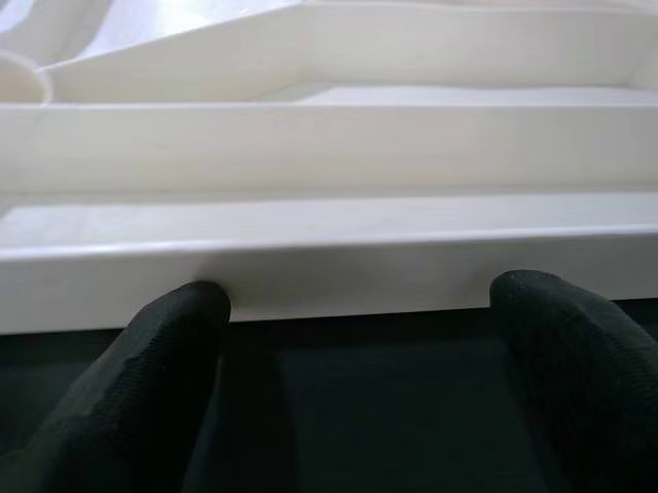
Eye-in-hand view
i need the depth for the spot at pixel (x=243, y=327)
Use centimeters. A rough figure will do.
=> The spot at pixel (x=243, y=327) sits about 11 centimeters away.
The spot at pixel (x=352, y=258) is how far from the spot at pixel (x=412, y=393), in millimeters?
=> Around 43 millimeters.
